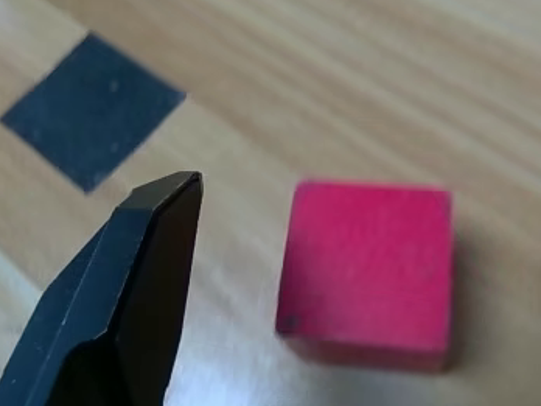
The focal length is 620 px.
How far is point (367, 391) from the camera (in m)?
0.164
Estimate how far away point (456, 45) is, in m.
0.217
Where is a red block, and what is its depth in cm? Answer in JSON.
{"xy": [367, 268], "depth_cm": 14.1}
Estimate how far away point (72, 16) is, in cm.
25.7
